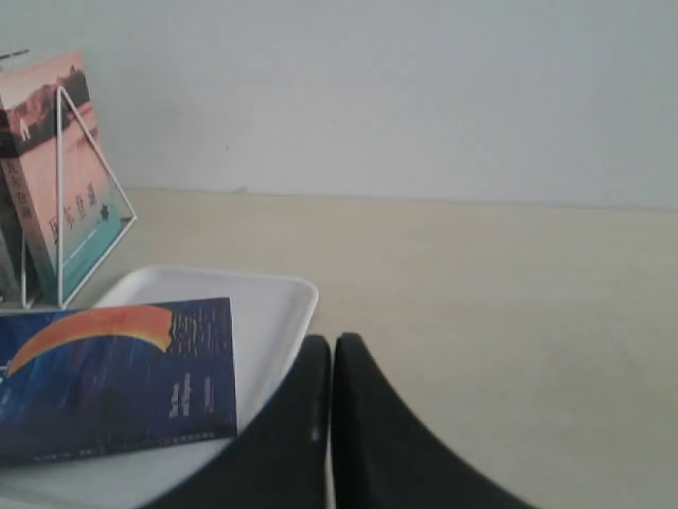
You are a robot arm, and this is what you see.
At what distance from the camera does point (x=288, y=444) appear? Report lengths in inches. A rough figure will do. 3 in
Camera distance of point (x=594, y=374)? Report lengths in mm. 399 mm
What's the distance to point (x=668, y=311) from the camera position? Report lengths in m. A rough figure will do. 0.47 m
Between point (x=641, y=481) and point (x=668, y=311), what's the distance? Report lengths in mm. 203 mm
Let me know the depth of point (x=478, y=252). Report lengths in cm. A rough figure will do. 56 cm
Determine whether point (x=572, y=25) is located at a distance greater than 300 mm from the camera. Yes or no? yes
